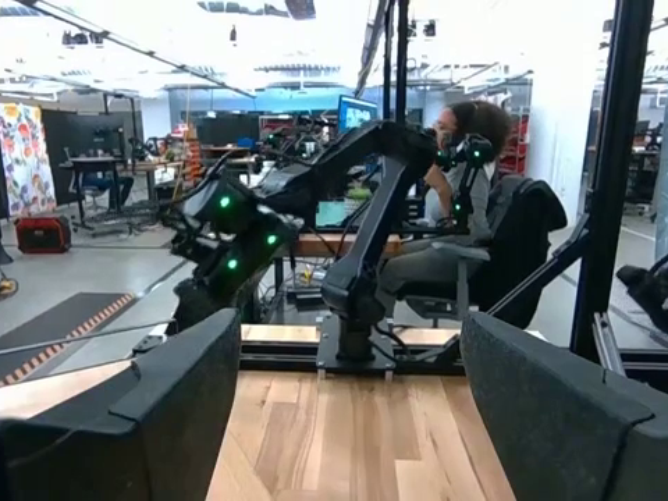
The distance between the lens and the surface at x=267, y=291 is 2.7 m.
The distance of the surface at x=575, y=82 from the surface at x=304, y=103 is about 2.9 m.
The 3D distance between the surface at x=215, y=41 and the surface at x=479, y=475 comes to 5.5 m.
